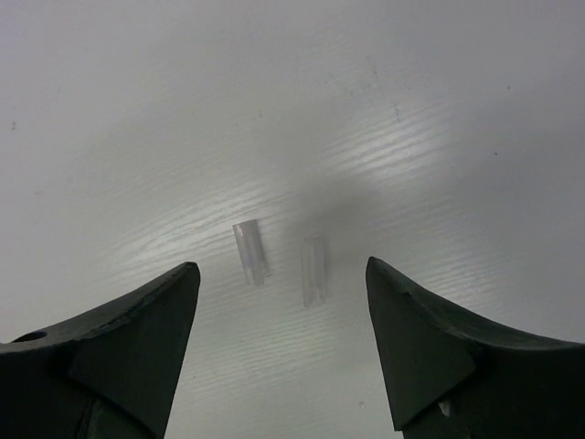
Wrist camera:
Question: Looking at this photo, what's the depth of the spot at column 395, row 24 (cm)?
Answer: 21.1

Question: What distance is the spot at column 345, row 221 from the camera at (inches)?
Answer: 8.9

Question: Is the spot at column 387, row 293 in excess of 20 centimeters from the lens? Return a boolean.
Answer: False

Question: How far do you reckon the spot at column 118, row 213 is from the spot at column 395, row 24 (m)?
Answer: 0.215

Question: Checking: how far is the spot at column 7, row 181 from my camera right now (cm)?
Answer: 25.8

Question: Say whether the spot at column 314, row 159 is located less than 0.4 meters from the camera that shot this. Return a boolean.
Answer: True

